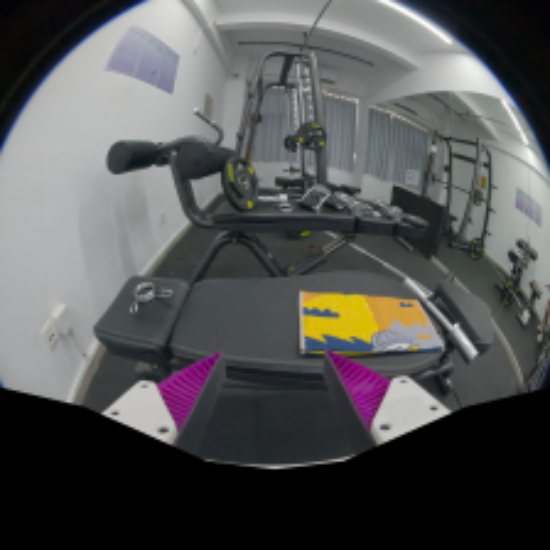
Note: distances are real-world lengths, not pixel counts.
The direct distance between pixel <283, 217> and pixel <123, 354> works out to 2.6 feet.
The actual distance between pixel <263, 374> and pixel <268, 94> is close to 16.5 feet.
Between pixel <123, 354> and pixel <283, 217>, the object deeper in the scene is pixel <283, 217>.
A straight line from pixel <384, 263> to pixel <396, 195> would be 7.0 feet long.
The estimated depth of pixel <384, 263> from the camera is 4.8 feet.
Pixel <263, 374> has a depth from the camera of 1.2 feet.
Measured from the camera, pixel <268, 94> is 11.1 feet away.
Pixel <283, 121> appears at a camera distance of 12.3 feet.
